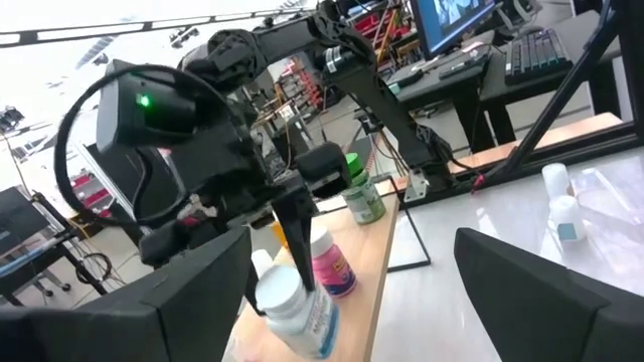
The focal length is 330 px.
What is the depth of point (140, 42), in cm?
384.4
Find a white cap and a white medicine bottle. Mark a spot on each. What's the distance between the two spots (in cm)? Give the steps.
White cap: at (320, 235), depth ≈ 34.0 cm
White medicine bottle: at (303, 315), depth ≈ 25.4 cm
Gap in the image plane ≈ 5.0 cm
Depth gap = 34.0 − 25.4 = 8.6 cm
Distance = √(gap in the image plane² + depth gap²) = √(5.0² + 8.6²) = 9.9 cm
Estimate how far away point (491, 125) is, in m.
1.052
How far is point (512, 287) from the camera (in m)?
0.079
